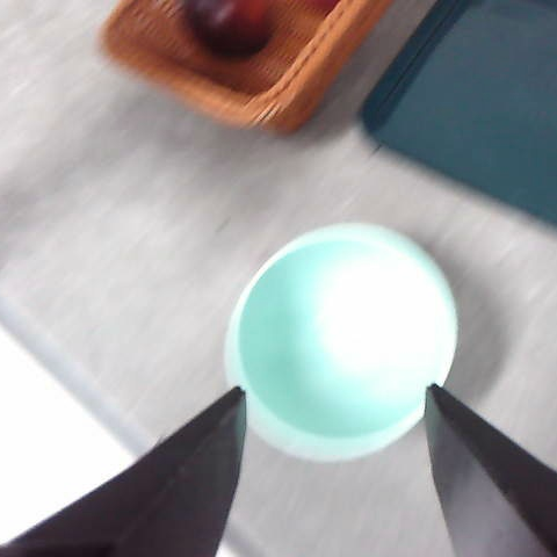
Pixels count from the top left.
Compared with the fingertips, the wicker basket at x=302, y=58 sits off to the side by 20 millimeters left.
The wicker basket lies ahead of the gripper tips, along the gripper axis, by 256 millimeters.
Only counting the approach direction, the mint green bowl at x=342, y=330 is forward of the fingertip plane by 189 millimeters.
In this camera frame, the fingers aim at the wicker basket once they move up.
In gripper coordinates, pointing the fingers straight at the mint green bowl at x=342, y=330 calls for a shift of 6 millimeters right and 78 millimeters down.
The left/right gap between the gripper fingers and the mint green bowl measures 6 millimeters right.
